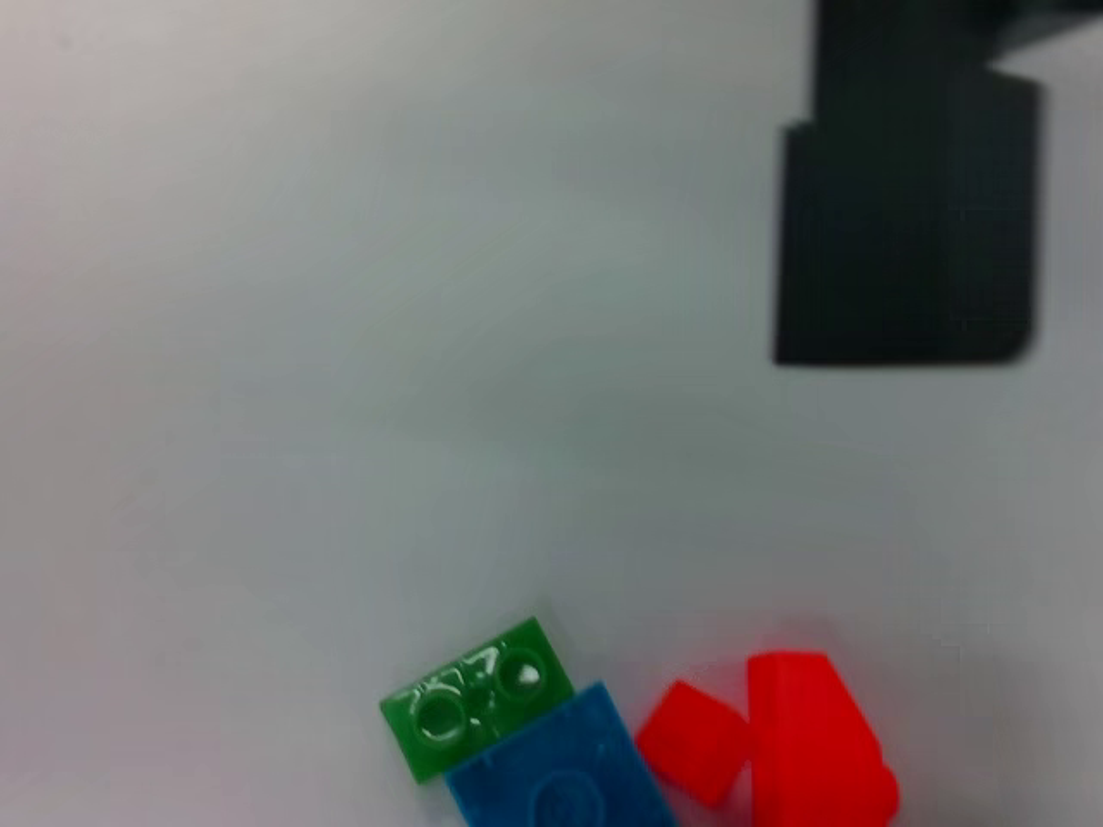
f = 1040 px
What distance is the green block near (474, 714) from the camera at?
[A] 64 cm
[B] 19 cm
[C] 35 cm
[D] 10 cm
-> B
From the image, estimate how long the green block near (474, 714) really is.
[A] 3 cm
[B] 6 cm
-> A
